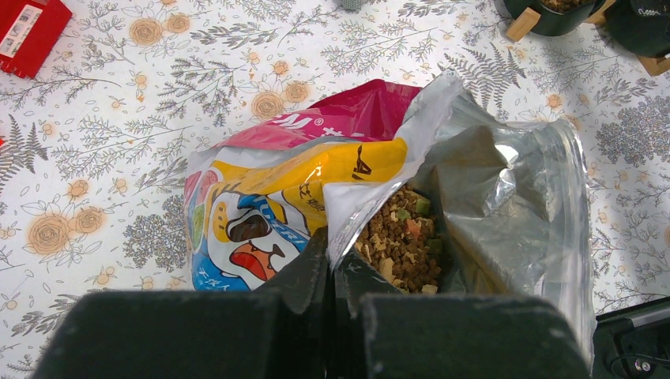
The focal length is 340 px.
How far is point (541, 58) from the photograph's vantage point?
1.568 feet

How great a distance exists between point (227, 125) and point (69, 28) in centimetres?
23.2

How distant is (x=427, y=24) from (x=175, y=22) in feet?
1.102

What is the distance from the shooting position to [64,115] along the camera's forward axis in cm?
39.4

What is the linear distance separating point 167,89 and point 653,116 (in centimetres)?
66.1

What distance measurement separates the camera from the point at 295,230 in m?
0.158

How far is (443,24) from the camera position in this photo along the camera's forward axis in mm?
473

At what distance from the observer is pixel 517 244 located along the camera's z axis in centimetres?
21.5

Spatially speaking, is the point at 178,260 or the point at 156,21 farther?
the point at 156,21

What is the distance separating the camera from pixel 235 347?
0.101ft

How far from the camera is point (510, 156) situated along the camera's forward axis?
0.766 ft

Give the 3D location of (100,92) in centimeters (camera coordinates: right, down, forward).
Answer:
(-28.4, -12.1, 40.4)

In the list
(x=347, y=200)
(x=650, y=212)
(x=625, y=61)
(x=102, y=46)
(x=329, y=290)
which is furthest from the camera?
(x=625, y=61)

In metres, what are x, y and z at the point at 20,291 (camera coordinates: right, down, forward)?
(-0.332, 0.104, 0.354)

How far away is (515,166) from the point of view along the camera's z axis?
23.5 cm

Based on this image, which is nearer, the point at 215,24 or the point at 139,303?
the point at 139,303

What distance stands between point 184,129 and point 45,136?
0.155 meters

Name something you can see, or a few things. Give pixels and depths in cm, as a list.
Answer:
- bag [300, 169]: 14.8 cm
- kibble [399, 241]: 28.3 cm
